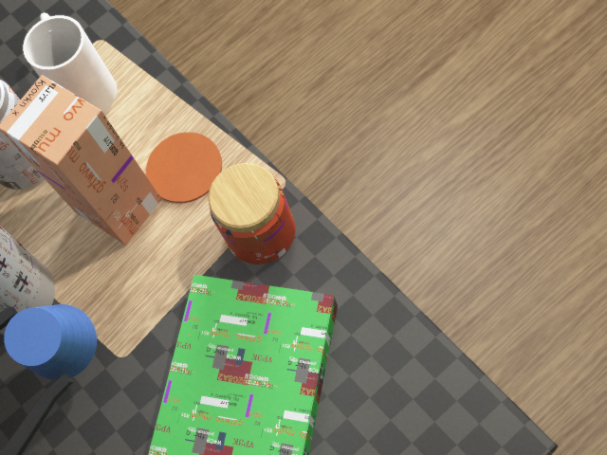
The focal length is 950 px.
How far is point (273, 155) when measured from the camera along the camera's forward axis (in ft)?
6.93

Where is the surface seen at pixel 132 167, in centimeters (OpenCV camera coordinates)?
(-17.3, -6.1, 95.8)

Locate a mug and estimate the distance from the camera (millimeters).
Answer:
[79, 70], 1019 millimeters

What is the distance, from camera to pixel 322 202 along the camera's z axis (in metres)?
2.05

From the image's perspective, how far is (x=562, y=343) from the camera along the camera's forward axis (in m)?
1.86

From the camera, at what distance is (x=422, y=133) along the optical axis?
2.08 meters

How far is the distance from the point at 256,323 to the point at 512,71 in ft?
4.43

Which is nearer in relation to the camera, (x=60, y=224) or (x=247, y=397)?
(x=247, y=397)

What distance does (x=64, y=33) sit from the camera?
41.38 inches

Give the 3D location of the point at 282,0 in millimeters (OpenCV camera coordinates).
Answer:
(-51, -543, 2269)

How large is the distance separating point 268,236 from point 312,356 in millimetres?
125

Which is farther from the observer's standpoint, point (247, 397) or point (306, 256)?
point (306, 256)

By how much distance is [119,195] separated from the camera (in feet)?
3.16

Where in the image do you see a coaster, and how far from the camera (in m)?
[184,167], 1.052 m

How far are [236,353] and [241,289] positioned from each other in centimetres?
6.5

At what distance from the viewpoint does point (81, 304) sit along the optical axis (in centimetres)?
101.0

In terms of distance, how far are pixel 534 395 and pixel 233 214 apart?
1102mm

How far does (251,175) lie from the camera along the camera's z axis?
36.49 inches
